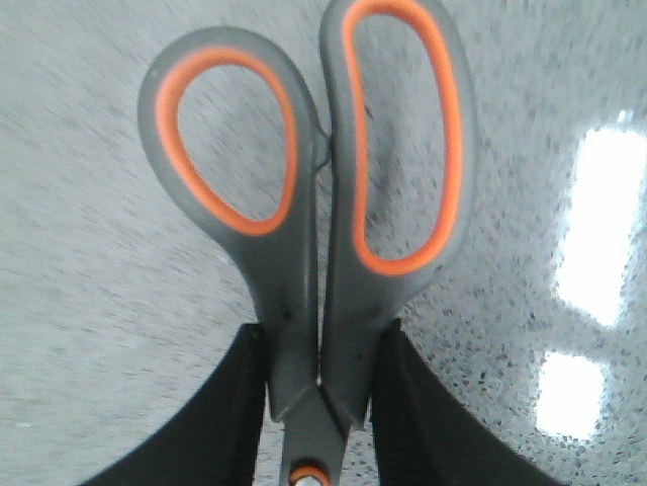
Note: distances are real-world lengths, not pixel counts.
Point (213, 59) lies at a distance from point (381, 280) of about 0.060 m.
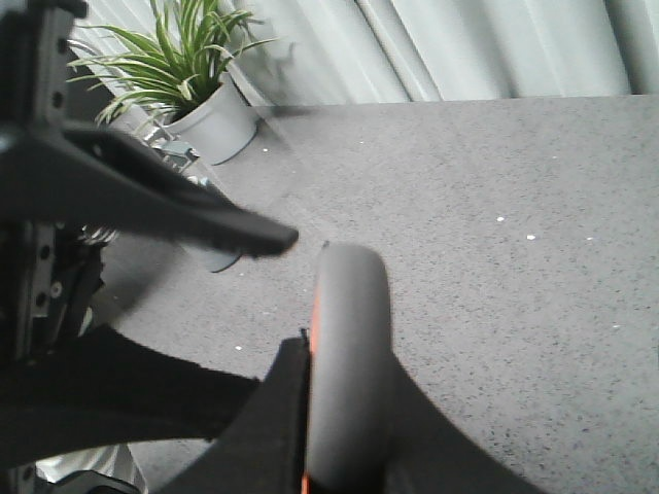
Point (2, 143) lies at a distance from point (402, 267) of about 0.458 m.
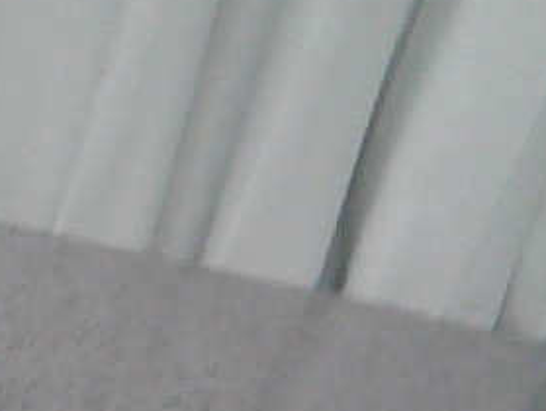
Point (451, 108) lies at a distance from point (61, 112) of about 0.266 m.
